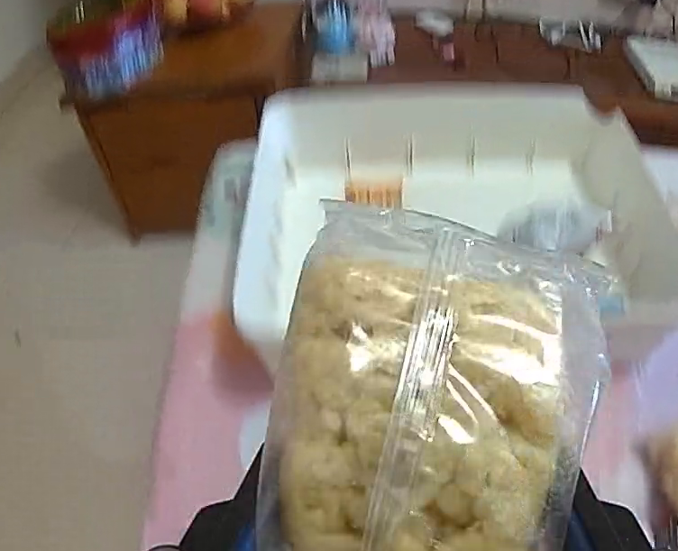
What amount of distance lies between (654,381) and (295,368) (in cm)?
36.1

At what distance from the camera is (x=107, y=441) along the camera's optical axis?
3.502ft

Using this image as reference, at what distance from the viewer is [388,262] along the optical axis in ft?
0.329

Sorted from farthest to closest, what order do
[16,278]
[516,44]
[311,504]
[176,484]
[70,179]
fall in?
[70,179], [16,278], [516,44], [176,484], [311,504]

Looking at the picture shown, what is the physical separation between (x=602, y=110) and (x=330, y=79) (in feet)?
1.973

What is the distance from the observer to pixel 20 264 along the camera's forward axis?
142.4 centimetres

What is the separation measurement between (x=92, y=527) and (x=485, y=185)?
0.972 meters

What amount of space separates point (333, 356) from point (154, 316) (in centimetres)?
124.1

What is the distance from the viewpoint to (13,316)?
130.9cm

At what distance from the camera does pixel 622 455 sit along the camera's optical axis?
0.327 meters

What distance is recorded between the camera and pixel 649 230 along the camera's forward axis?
0.377m

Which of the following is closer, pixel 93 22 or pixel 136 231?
pixel 93 22

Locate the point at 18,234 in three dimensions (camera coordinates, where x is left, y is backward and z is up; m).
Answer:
(0.994, -1.507, 0.140)

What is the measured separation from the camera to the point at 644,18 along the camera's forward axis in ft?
4.104

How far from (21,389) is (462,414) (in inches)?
53.44

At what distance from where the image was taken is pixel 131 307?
1.282 metres

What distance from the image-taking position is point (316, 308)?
99 millimetres

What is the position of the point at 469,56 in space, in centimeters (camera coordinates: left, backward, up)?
(-29.3, -120.9, 52.0)

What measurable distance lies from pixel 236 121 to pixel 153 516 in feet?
2.954

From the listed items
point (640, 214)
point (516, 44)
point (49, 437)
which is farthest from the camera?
point (516, 44)

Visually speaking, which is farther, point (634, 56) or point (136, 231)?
point (136, 231)

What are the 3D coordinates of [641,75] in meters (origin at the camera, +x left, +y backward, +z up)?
(-0.709, -1.131, 0.499)

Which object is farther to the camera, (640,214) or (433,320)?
(640,214)
